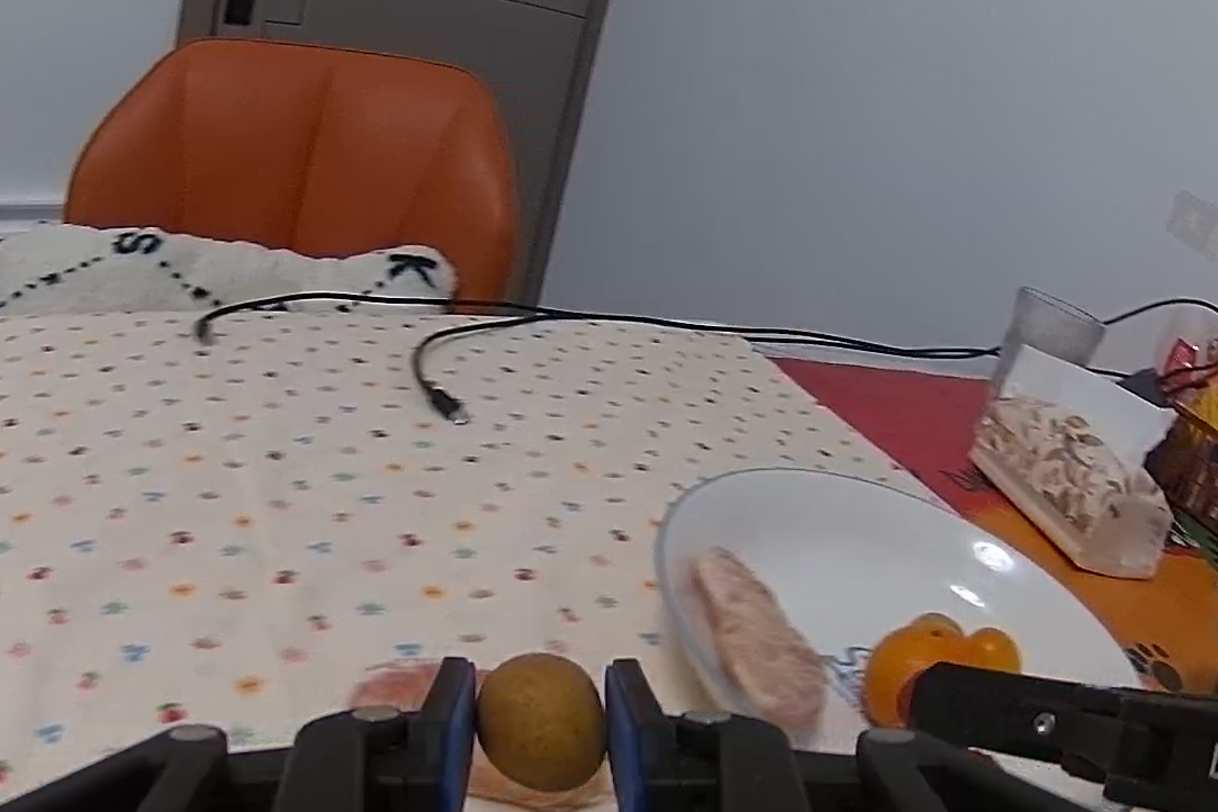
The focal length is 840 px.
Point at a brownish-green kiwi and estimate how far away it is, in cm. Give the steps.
Pixel: (540, 722)
Endpoints: (541, 653), (541, 793)
Span in the image = 793 - 653 = 140 px
Actual span ≈ 2.4 cm
Depth = focal length · actual span / span in the image = 840 · 2.4 / 140 = 14.4 cm
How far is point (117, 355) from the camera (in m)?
0.400
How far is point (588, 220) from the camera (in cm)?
173.1
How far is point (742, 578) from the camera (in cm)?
28.8
